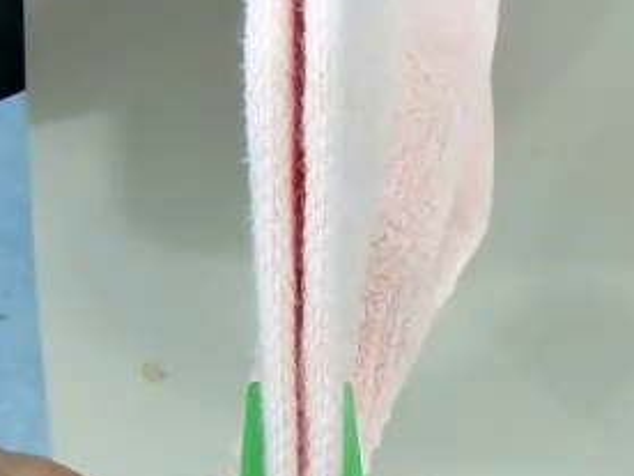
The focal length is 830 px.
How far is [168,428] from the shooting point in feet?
2.159

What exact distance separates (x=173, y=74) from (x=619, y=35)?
30.8cm

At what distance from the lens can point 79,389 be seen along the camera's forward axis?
671 millimetres

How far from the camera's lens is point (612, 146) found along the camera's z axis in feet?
1.713

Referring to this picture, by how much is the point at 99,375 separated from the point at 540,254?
361 mm

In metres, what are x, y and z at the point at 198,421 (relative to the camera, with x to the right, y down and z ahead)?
(-0.094, 0.146, 0.649)

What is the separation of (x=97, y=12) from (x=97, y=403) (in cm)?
31.6

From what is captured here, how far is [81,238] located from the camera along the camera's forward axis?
634 millimetres

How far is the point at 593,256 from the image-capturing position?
21.39 inches

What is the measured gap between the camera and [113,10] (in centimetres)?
58.1

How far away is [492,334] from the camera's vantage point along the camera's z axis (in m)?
0.574

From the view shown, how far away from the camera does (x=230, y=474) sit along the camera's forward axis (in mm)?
651

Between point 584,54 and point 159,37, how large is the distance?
294mm

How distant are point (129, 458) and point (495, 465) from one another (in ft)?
0.986

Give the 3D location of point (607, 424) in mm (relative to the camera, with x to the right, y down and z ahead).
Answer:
(210, 135, 570)

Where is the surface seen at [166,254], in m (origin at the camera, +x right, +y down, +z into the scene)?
(-0.113, 0.012, 0.619)

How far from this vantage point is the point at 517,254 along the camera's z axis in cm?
55.5

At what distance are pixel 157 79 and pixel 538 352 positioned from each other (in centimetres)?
33.4
